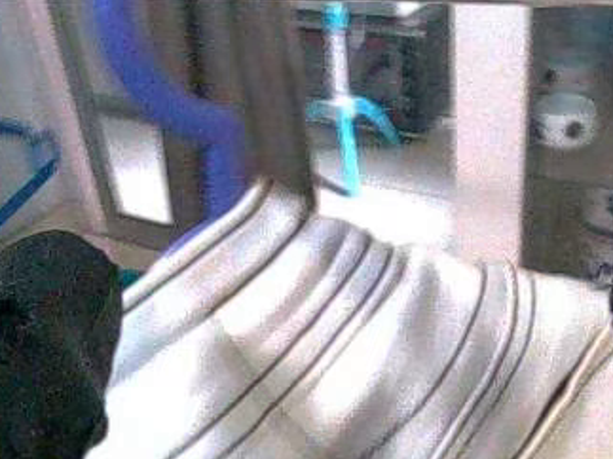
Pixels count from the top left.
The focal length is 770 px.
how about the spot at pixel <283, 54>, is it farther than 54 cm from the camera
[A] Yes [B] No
A
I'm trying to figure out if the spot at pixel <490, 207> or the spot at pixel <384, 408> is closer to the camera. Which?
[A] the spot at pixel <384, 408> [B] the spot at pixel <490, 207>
A
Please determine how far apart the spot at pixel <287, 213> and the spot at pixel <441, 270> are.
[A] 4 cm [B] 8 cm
A
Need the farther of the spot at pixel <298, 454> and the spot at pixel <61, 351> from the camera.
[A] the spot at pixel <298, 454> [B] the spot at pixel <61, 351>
A
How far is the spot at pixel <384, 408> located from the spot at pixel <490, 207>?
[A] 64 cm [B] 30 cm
A
